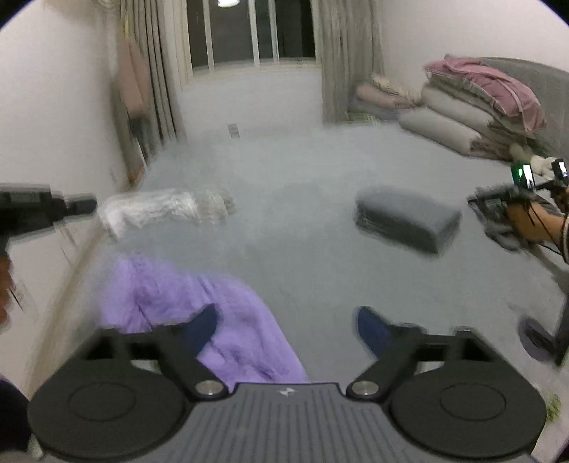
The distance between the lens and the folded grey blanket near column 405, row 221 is 17.7 inches.
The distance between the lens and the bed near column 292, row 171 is 34.8 inches.
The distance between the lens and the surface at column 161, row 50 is 67.0 inches.
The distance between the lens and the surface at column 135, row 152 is 80.8 inches.
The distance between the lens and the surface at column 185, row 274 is 17.3 inches.
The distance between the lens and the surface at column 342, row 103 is 94.3 inches.
